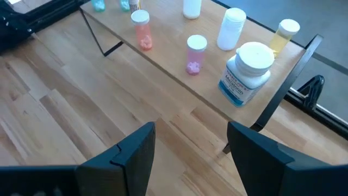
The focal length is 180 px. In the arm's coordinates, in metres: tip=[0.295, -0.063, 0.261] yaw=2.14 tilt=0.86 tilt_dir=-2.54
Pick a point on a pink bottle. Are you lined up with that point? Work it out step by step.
Pink bottle: at (195, 53)
Where the gripper would land if lowered vertically: (187, 174)
Gap right in the image: about 0.009 m
Gap up in the image: about 0.129 m
Image right, in the arm's axes = (cos(yaw), sin(yaw)) = (cos(2.14), sin(2.14)) = (-0.539, 0.842)
Image up, in the arm's axes = (-sin(yaw), cos(yaw)) = (-0.842, -0.539)
Move = gap right * image right + gap up * image up = 0.009 * (-0.539, 0.842) + 0.129 * (-0.842, -0.539) = (-0.113, -0.062) m
Goal = tip + move = (0.295, -0.063) + (-0.113, -0.062) = (0.182, -0.125) m
Length of the move = sqrt((-0.113)^2 + (-0.062)^2) = 0.129 m
Lined up (within 0.02 m)? 0.129 >= 0.02, so no
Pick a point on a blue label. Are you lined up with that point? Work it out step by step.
Blue label: at (238, 89)
Where the gripper would land if lowered vertically: (187, 174)
Gap right in the image: about 0.063 m
Gap up in the image: about 0.083 m
Image right, in the arm's axes = (cos(yaw), sin(yaw)) = (cos(2.14), sin(2.14)) = (-0.539, 0.842)
Image up, in the arm's axes = (-sin(yaw), cos(yaw)) = (-0.842, -0.539)
Move = gap right * image right + gap up * image up = 0.063 * (-0.539, 0.842) + 0.083 * (-0.842, -0.539) = (-0.104, 0.008) m
Goal = tip + move = (0.295, -0.063) + (-0.104, 0.008) = (0.191, -0.055) m
Length of the move = sqrt((-0.104)^2 + 0.008^2) = 0.104 m
Lined up (within 0.02 m)? 0.104 >= 0.02, so no
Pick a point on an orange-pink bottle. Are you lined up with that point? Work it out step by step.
Orange-pink bottle: at (141, 28)
Where the gripper would land if lowered vertically: (187, 174)
Gap right in the image: about -0.070 m
Gap up in the image: about 0.182 m
Image right, in the arm's axes = (cos(yaw), sin(yaw)) = (cos(2.14), sin(2.14)) = (-0.539, 0.842)
Image up, in the arm's axes = (-sin(yaw), cos(yaw)) = (-0.842, -0.539)
Move = gap right * image right + gap up * image up = -0.070 * (-0.539, 0.842) + 0.182 * (-0.842, -0.539) = (-0.116, -0.157) m
Goal = tip + move = (0.295, -0.063) + (-0.116, -0.157) = (0.179, -0.220) m
Length of the move = sqrt((-0.116)^2 + (-0.157)^2) = 0.195 m
Lined up (within 0.02 m)? 0.195 >= 0.02, so no
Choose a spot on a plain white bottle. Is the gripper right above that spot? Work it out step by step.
Plain white bottle: at (231, 28)
Where the gripper would land if lowered vertically: (187, 174)
Gap right in the image: about 0.066 m
Gap up in the image: about 0.185 m
Image right, in the arm's axes = (cos(yaw), sin(yaw)) = (cos(2.14), sin(2.14)) = (-0.539, 0.842)
Image up, in the arm's axes = (-sin(yaw), cos(yaw)) = (-0.842, -0.539)
Move = gap right * image right + gap up * image up = 0.066 * (-0.539, 0.842) + 0.185 * (-0.842, -0.539) = (-0.191, -0.044) m
Goal = tip + move = (0.295, -0.063) + (-0.191, -0.044) = (0.104, -0.107) m
Length of the move = sqrt((-0.191)^2 + (-0.044)^2) = 0.196 m
Lined up (within 0.02 m)? 0.196 >= 0.02, so no
